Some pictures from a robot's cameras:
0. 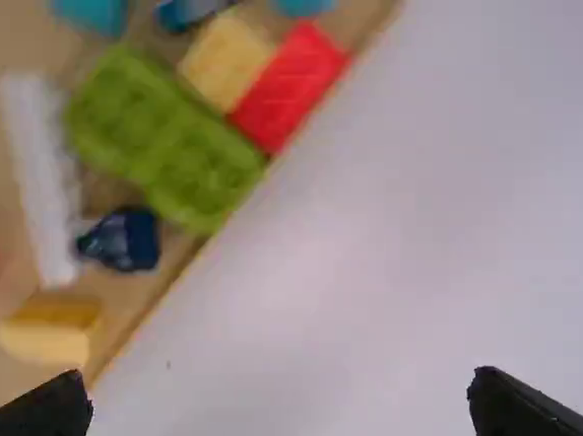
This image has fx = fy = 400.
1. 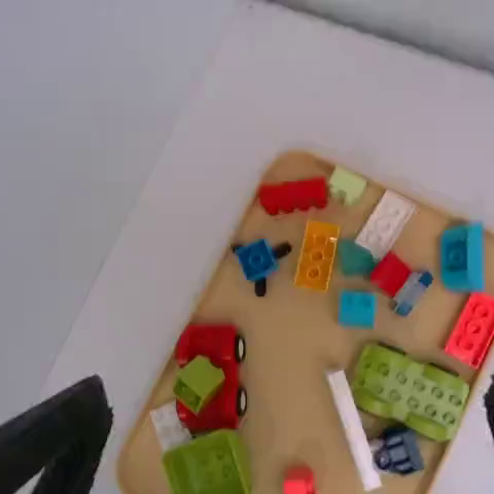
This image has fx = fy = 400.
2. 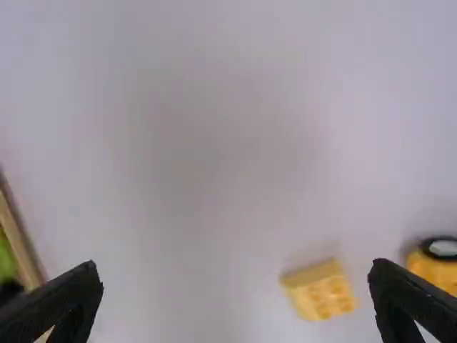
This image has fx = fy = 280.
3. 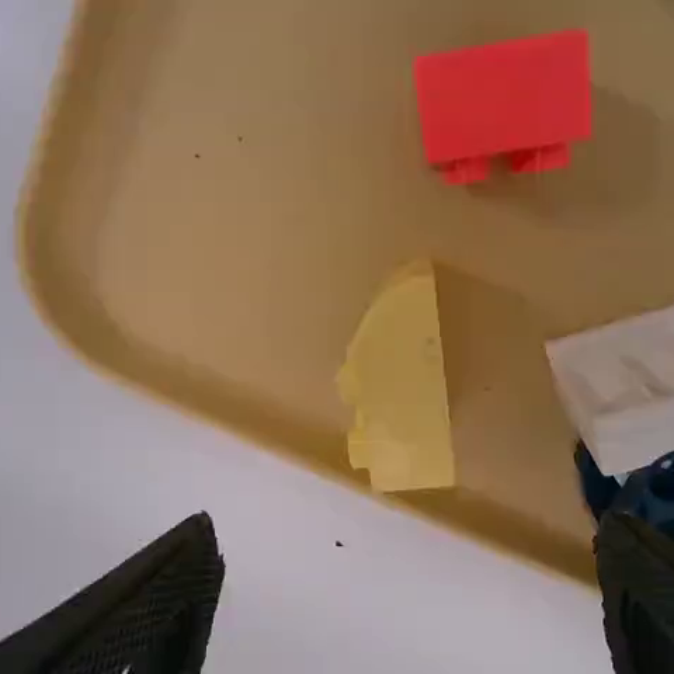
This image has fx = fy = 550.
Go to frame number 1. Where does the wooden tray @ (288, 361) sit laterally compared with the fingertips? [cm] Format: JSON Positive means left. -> {"left_cm": 0.9}
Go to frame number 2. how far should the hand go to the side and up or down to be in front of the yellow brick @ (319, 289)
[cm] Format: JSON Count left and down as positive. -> {"left_cm": -6.0, "down_cm": 8.7}
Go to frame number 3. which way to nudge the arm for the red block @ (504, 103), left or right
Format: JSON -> {"answer": "right"}
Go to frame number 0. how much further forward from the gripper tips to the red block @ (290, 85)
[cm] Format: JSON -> {"answer_cm": 15.5}
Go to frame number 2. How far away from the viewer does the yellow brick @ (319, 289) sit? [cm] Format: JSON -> {"answer_cm": 19.7}
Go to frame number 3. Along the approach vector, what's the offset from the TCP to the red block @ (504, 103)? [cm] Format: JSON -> {"answer_cm": 4.5}
